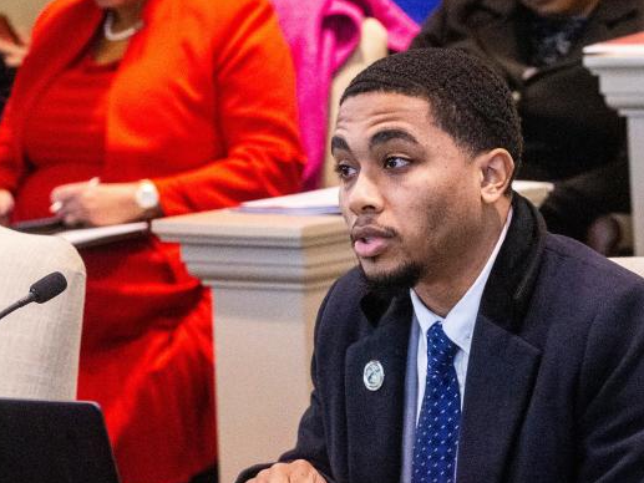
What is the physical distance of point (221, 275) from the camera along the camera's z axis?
5919mm

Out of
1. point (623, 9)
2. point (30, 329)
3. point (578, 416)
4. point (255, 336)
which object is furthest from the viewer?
point (623, 9)

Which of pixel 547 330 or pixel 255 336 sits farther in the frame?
pixel 255 336

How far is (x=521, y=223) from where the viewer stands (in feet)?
11.7

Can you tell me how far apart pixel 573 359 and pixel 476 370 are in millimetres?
112

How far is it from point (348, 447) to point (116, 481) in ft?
3.35

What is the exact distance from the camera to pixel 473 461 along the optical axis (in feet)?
11.3

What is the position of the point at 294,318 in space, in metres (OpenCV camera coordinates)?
(-0.05, 0.13, 5.83)

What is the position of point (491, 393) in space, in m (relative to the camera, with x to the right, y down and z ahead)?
(0.17, 0.15, 3.44)

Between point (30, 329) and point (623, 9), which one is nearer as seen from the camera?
point (30, 329)

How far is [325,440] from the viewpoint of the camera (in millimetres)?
3796

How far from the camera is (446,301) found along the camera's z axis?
3592 mm

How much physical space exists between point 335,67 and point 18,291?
3220mm

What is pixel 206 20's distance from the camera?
706 cm

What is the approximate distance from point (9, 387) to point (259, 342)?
1.74 metres

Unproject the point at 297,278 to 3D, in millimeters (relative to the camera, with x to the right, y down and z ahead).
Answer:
(-41, 60, 5767)

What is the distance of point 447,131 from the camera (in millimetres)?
3521

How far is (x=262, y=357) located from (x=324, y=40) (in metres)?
1.69

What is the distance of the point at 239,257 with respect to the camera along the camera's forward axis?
585 centimetres

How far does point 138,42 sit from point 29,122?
368 millimetres

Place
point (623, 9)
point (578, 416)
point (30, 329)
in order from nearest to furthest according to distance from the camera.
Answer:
point (578, 416), point (30, 329), point (623, 9)

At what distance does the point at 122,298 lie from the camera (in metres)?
6.68

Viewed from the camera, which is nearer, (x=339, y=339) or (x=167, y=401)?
(x=339, y=339)
